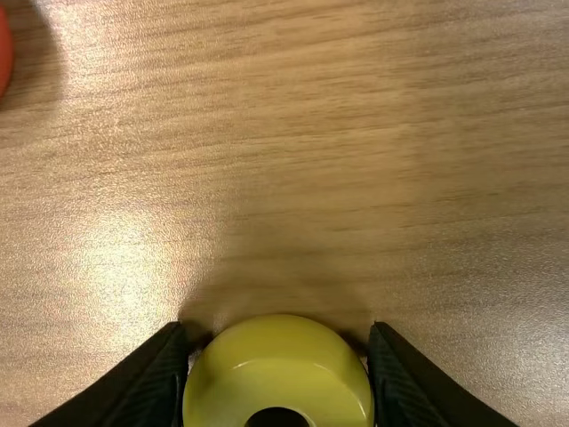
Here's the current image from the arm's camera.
> Between pixel <376, 165> and pixel <149, 101>, what's the distance in cm?
5.9cm
> What distance separates pixel <28, 95> from pixel <431, 299> in cm?
11.8cm
> Distance of pixel <431, 299> from camera < 16cm?
yes
> How far away does pixel <311, 302> sit from the point where this was shot in cm?
9.5cm
